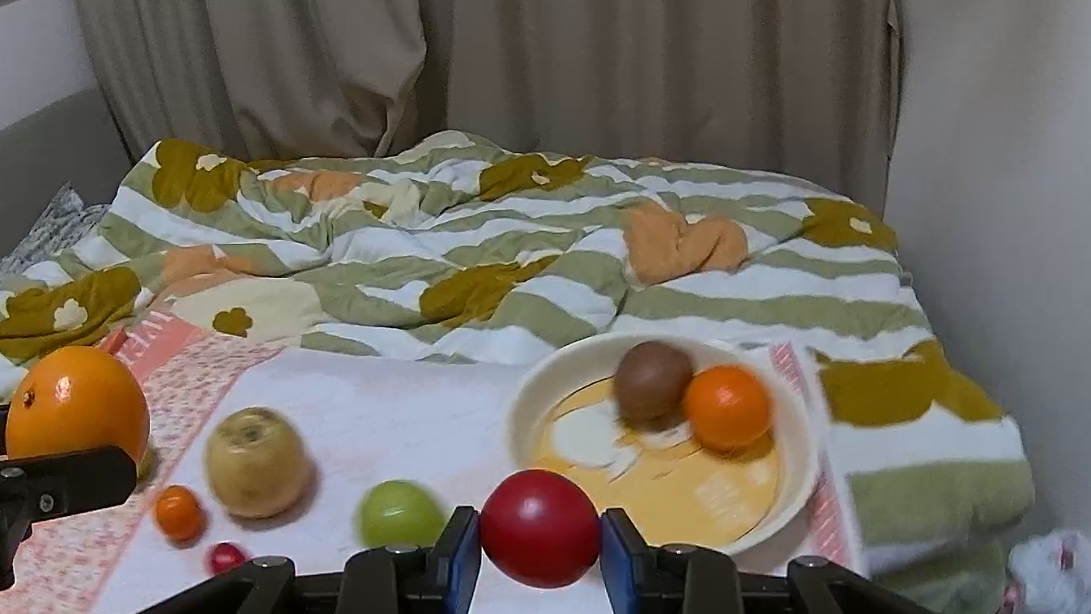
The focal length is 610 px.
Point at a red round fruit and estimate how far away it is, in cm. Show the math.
Position in the image: (538, 525)
Edges: (497, 486), (584, 573)
Span in the image = √((584 − 497)² + (573 − 486)²) = 123 px
Physical span ≈ 2.9 cm
Distance = focal length × physical span ÷ span in the image = 610 × 2.9 ÷ 123 = 14.4 cm
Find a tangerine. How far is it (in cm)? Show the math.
Position in the image: (727, 401)
Edges: (708, 368), (747, 446)
Span in the image = √((747 − 708)² + (446 − 368)²) = 87 px
Physical span ≈ 5.5 cm
Distance = focal length × physical span ÷ span in the image = 610 × 5.5 ÷ 87 = 38.6 cm
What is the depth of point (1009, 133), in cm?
67.0
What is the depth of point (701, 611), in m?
0.078
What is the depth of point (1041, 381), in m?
0.645
